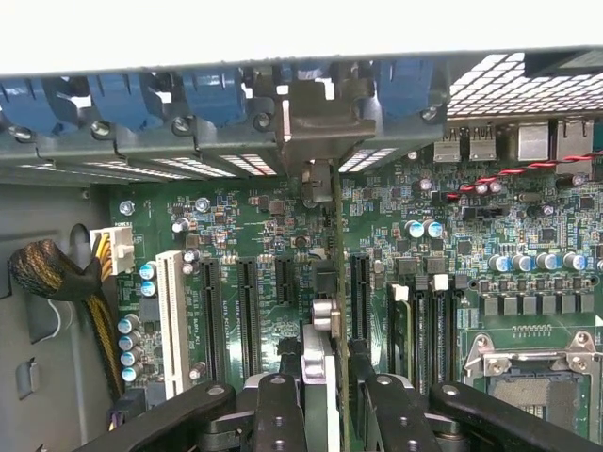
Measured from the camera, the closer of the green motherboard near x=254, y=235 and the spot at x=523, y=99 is the spot at x=523, y=99.
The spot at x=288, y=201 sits 20.1 cm from the camera.
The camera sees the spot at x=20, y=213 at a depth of 14.8 cm.
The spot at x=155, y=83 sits 8.4 cm from the camera.
